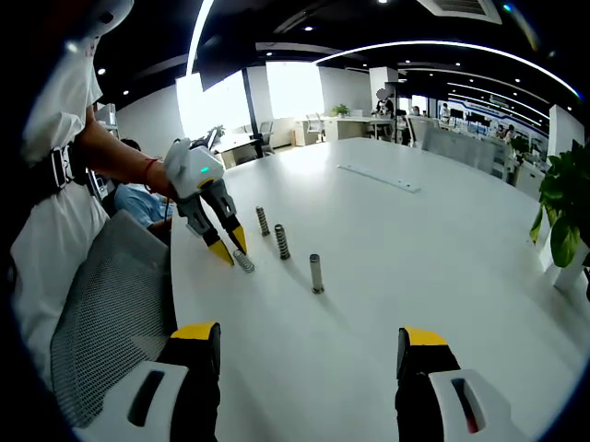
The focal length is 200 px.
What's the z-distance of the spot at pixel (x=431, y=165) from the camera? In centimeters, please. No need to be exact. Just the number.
65

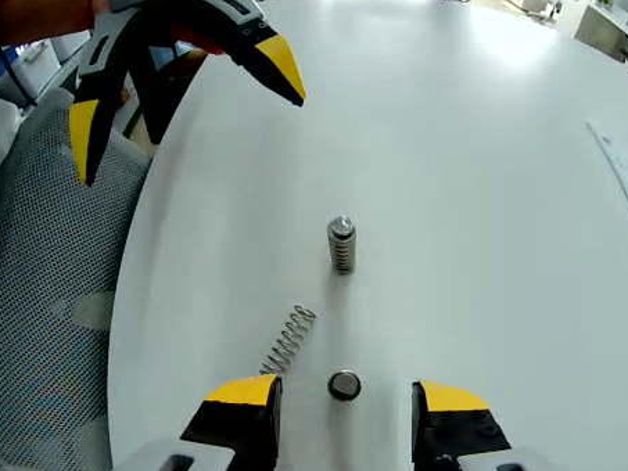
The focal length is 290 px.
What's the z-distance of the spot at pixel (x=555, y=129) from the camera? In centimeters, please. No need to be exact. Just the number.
26

